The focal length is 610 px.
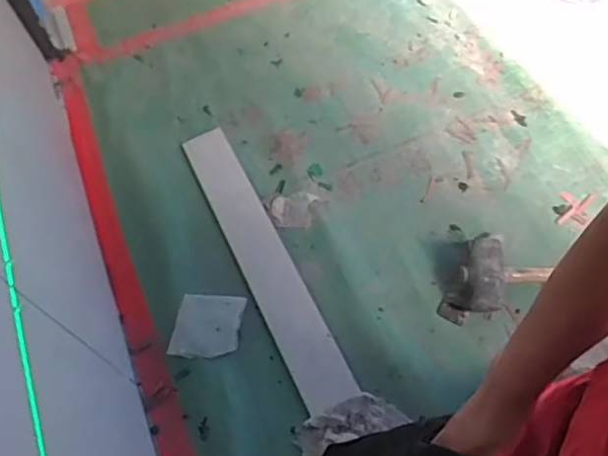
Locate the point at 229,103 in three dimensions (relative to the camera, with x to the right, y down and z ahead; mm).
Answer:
(-145, -245, 1207)

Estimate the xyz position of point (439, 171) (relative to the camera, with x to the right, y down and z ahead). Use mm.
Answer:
(246, -102, 1083)

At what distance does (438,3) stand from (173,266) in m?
0.777

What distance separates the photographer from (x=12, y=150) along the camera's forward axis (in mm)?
1047

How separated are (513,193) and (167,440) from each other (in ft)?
2.299

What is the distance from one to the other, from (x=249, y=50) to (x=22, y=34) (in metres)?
0.436

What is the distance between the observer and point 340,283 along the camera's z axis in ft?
3.257

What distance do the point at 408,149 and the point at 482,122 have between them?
152 mm

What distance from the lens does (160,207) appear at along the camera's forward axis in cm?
109.6

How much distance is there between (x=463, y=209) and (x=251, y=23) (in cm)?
59.1

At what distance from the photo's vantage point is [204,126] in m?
1.191

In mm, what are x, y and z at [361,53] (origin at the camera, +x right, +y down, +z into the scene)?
(120, -358, 1246)

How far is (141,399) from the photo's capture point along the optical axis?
0.955 metres

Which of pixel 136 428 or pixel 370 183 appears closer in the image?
pixel 136 428

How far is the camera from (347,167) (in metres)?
1.108

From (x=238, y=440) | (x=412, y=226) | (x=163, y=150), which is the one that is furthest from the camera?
(x=163, y=150)

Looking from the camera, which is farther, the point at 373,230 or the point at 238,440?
the point at 373,230

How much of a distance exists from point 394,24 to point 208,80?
408mm

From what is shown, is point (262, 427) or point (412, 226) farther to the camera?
point (412, 226)

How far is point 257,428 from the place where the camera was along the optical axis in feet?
2.978

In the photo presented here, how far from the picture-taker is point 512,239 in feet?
3.313

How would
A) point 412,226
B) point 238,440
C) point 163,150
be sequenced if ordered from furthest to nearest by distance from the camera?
point 163,150 → point 412,226 → point 238,440

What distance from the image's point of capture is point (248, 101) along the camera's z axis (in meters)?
1.204
